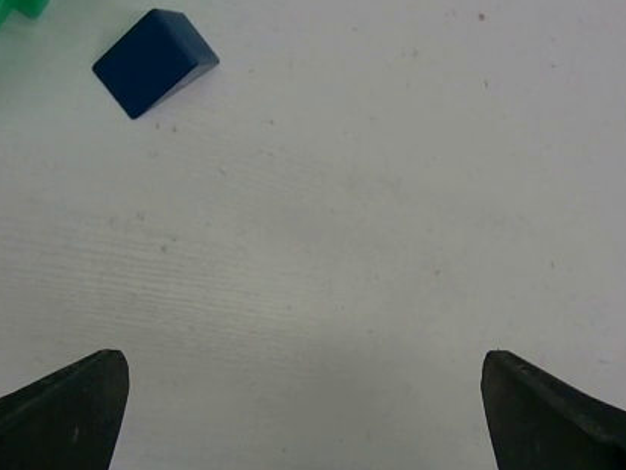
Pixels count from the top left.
What does the dark blue block at pixel 161,55 measure lengthwise? In cm, please.
Maybe 4.9 centimeters.
Can you tell how far the dark blue block at pixel 161,55 is from the camera? In cm, please.
25.9 centimeters.
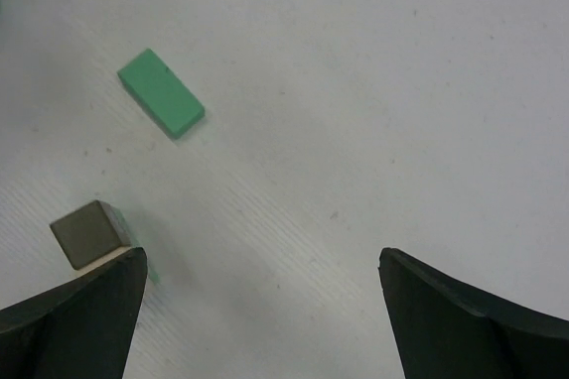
What does the green block at pixel 147,78 measure lengthwise? In cm, please.
Maybe 6.1 centimeters.
Can you tell how far the green block at pixel 147,78 is from the camera? In cm, please.
26.9 centimeters.
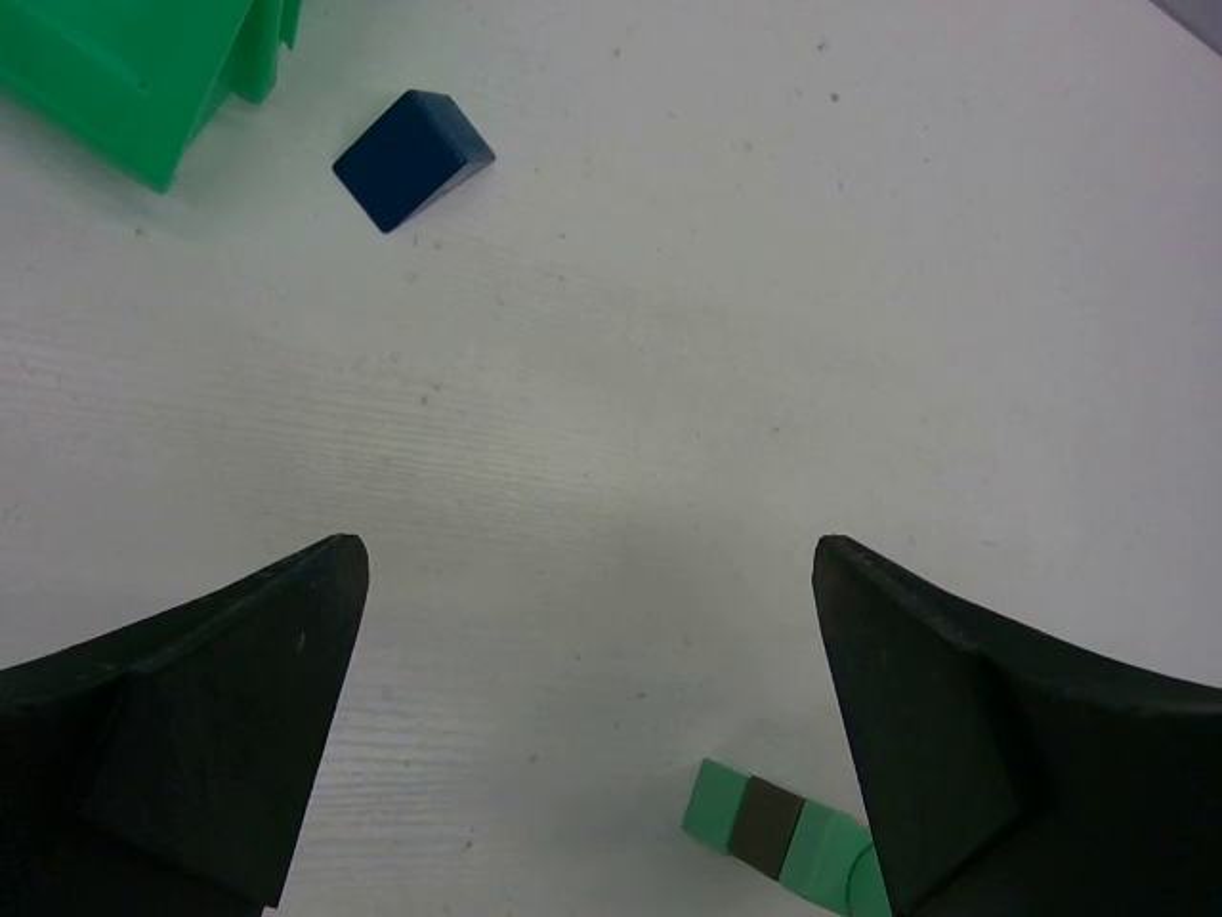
Can you tell how far the bright green plastic bin at pixel 134,75 is from the camera? In cm, please.
19.2 centimeters.
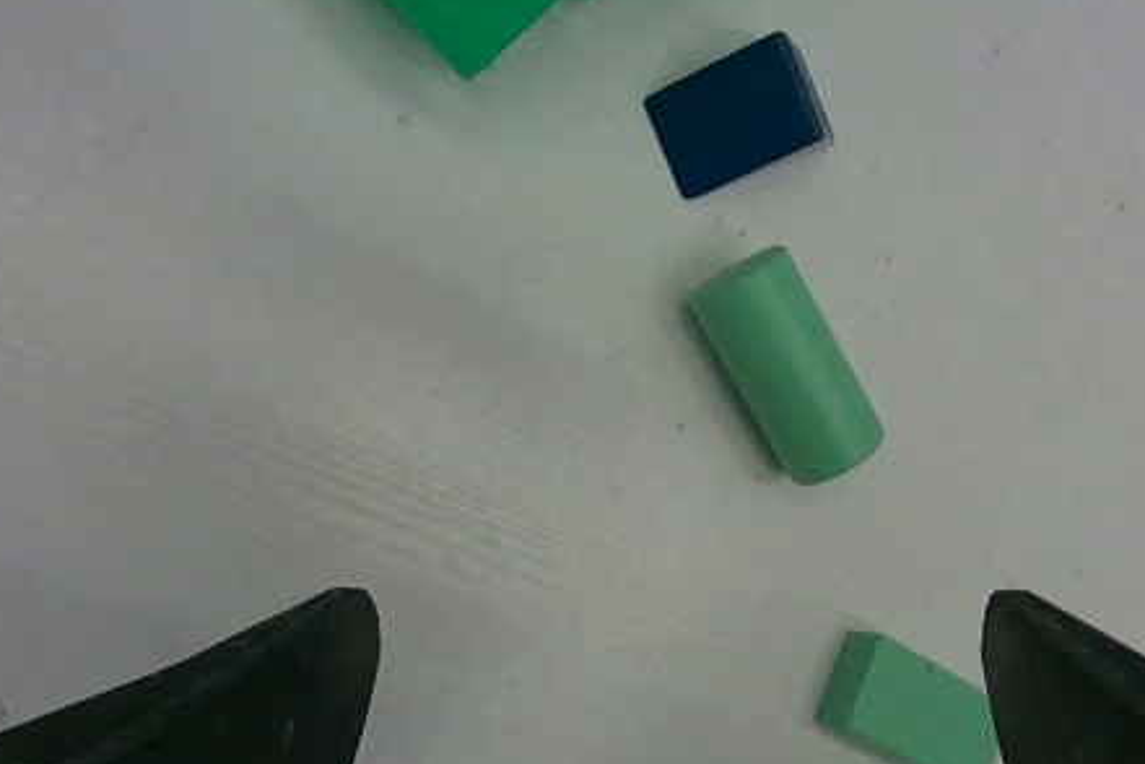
Can you tell how far the dark blue block at pixel 741,115 is from the camera? In cm, please.
26.5 centimeters.
